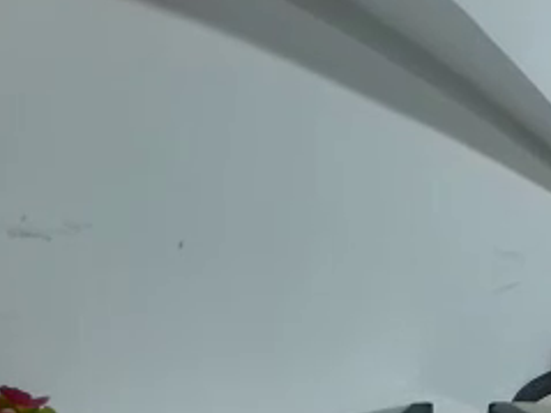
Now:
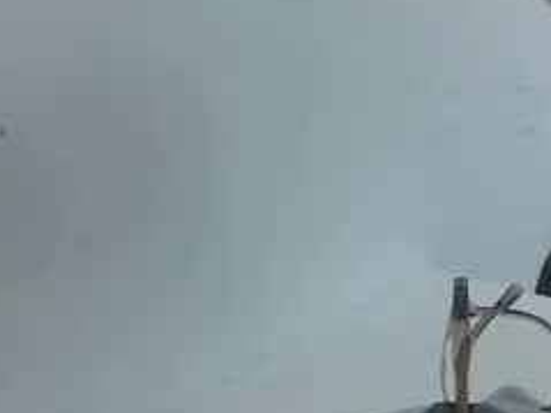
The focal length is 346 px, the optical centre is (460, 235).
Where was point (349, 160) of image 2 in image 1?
[375, 301]
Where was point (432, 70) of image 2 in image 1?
[440, 243]
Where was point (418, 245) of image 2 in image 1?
[410, 367]
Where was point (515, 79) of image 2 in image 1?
[503, 247]
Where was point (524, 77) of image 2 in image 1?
[511, 245]
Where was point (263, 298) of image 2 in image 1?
[303, 383]
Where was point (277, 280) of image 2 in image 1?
[315, 372]
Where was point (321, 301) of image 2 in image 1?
[338, 393]
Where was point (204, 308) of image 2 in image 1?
[267, 380]
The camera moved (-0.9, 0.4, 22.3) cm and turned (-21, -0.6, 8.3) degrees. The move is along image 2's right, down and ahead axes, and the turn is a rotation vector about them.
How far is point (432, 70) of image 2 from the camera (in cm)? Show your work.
In image 1: (440, 243)
Lens distortion: too large to triangulate
Depth: about 53.0 cm
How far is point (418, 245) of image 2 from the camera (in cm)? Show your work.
In image 1: (410, 367)
Lens distortion: small
Corrected for the turn = (410, 367) rotated by (21, 0.6, -8.3) degrees = (426, 240)
Disparity in x = 426 - 418 = 8 px, too small to triangulate
Depth: about 56.3 cm
